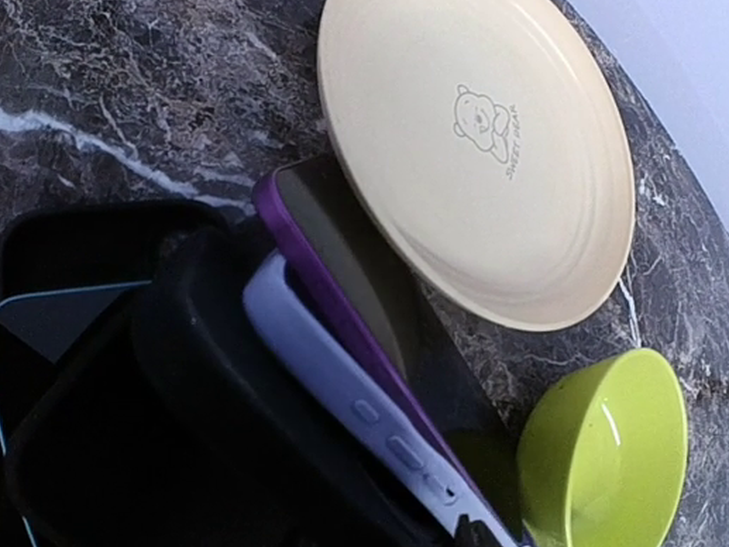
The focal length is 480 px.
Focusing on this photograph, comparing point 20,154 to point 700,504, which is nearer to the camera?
point 20,154

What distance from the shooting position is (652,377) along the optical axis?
20.6cm

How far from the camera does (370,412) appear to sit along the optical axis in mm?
90

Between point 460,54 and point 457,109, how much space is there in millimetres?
34

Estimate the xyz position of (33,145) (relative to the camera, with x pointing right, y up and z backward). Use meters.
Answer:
(-0.108, 0.042, -0.129)

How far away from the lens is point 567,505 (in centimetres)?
15.6

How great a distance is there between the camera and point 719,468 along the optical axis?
0.348m

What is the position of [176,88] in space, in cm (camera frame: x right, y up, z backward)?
(-6.7, 6.7, -15.7)

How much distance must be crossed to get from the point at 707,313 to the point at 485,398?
0.974 ft

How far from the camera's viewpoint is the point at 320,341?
3.40 inches

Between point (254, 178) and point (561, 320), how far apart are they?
5.58 inches

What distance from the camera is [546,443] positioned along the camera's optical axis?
0.588 ft

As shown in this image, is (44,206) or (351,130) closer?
(44,206)

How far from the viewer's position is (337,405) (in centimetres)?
8.9

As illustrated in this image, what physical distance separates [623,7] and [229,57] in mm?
327

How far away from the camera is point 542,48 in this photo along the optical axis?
25.7cm

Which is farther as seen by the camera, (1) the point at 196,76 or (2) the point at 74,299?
(1) the point at 196,76

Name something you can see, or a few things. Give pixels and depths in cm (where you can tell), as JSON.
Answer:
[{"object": "pale lavender phone case", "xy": [348, 392], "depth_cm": 8.9}, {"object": "purple-edged phone", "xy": [348, 272]}, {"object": "cream plate", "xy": [474, 133], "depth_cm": 21.9}, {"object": "lime-green bowl", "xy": [608, 463], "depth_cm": 22.8}, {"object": "black phone", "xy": [207, 357], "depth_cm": 7.1}]
